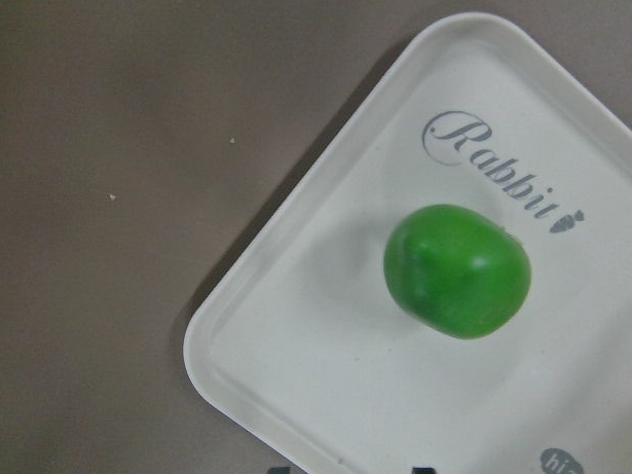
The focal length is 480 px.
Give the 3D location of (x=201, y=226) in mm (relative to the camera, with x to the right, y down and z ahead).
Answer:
(-54, -5, 227)

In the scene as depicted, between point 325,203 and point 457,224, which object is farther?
point 325,203

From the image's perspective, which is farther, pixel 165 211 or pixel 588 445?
pixel 588 445

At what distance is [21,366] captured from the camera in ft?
0.788

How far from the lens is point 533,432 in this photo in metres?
0.250

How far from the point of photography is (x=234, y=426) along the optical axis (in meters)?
0.247

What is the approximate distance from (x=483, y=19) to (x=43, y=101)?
0.640 ft

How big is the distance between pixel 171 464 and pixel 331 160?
17.9cm

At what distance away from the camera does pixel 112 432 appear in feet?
0.813

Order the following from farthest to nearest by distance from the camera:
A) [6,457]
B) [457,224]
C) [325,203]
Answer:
[6,457] → [325,203] → [457,224]

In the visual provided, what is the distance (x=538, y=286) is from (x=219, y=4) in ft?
0.651

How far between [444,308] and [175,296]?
0.127 m

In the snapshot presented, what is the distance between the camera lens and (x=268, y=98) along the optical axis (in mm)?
216

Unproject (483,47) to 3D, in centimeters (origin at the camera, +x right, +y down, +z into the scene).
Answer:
(7.4, -8.3, 21.0)

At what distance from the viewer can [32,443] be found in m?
0.249

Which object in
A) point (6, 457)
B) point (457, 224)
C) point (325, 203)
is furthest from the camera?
point (6, 457)

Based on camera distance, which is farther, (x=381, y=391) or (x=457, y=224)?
(x=381, y=391)

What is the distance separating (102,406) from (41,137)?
0.136 metres

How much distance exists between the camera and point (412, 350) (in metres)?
0.240

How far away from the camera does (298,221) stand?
22.4 centimetres

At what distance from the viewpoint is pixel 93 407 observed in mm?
245

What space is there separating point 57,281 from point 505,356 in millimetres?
224

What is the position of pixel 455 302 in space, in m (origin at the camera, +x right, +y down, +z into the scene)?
(0.058, 0.027, 0.197)
